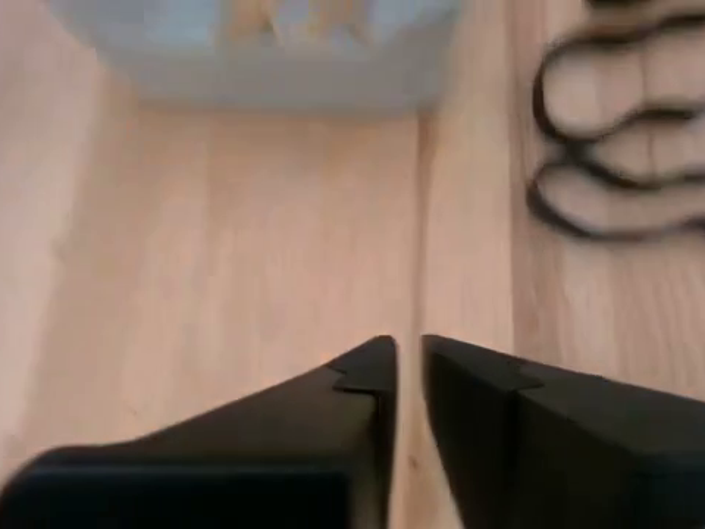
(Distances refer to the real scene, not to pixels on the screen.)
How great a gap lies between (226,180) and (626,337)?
21.1cm

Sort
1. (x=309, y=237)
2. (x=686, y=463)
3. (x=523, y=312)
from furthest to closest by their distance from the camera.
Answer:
(x=309, y=237)
(x=523, y=312)
(x=686, y=463)

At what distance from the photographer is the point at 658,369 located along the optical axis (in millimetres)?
208

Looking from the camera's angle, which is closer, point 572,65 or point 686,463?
point 686,463

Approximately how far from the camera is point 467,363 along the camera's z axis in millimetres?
77

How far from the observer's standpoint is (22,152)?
273 mm

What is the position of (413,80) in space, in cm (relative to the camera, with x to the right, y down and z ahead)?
(2.9, -8.8, 22.8)

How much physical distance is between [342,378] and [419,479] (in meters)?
0.160

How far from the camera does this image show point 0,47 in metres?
0.295

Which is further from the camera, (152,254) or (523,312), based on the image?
(152,254)

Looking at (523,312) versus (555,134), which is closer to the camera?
(523,312)

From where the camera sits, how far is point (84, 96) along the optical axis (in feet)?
0.917

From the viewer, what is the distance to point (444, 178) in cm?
24.3

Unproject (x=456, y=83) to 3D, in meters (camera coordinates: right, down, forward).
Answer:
(0.056, -0.099, 0.258)

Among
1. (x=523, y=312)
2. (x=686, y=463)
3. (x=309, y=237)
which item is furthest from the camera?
(x=309, y=237)

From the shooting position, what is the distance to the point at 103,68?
0.283 meters

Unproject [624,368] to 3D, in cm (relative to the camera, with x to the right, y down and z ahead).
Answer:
(12.2, 4.7, 21.0)

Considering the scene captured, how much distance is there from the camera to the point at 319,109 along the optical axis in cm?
25.8

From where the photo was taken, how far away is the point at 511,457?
0.204ft

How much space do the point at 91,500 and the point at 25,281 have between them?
262 mm

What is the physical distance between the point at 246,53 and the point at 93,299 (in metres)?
0.144

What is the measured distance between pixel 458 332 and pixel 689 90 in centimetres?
17.8

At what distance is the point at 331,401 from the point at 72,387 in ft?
0.735
